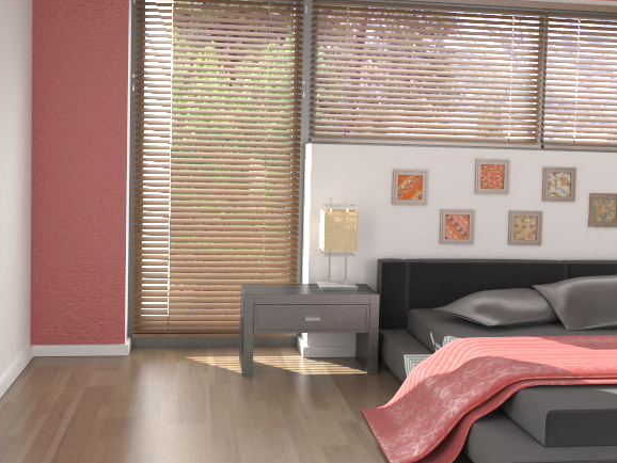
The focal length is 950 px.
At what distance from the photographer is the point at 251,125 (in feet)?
18.0

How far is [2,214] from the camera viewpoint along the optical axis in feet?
14.6

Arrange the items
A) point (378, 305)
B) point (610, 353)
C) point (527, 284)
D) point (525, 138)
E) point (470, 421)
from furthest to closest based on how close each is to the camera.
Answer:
1. point (525, 138)
2. point (527, 284)
3. point (378, 305)
4. point (610, 353)
5. point (470, 421)

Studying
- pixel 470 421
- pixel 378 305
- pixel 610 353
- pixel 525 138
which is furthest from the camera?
pixel 525 138

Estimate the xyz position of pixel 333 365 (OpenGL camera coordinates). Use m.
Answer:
(0.14, -0.73, -5.16)

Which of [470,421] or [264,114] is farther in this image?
[264,114]

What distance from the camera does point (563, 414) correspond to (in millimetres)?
3132

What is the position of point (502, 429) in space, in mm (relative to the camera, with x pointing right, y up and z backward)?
(686, -701, -3329)

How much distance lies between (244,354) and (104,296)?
37.3 inches

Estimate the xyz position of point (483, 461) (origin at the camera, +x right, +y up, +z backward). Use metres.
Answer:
(0.60, -0.79, -3.25)

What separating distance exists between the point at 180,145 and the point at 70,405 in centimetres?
180

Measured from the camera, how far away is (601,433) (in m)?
3.15

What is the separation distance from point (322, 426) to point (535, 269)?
1.86 m

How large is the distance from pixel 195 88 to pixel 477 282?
1.94m

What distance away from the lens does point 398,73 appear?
5552mm

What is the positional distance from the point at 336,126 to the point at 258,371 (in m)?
1.53

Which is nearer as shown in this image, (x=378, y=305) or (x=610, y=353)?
(x=610, y=353)

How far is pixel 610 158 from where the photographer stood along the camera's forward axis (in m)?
5.47

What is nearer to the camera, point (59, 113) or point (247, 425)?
point (247, 425)

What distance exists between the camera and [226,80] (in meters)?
5.47

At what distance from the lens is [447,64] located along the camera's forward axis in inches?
223

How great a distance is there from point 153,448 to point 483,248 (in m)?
2.48

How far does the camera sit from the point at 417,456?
345 centimetres
